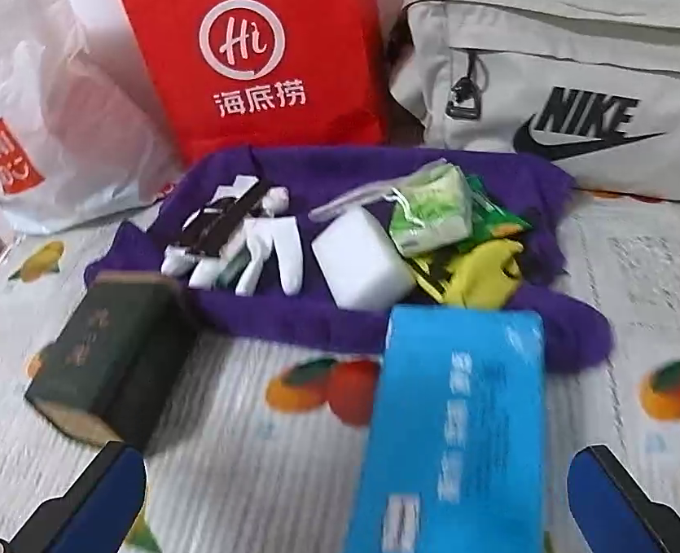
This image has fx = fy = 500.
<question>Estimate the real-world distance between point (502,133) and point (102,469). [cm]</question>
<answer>Around 41.8 centimeters</answer>
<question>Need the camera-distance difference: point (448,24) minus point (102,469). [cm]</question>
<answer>Around 31.0 centimeters</answer>
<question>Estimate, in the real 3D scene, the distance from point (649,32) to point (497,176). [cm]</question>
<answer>Around 20.3 centimeters</answer>
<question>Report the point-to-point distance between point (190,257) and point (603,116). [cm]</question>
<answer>Around 36.8 centimeters</answer>
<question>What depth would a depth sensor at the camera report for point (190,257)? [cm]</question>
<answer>Around 38.9 centimeters</answer>
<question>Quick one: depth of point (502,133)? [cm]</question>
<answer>Around 42.1 centimeters</answer>
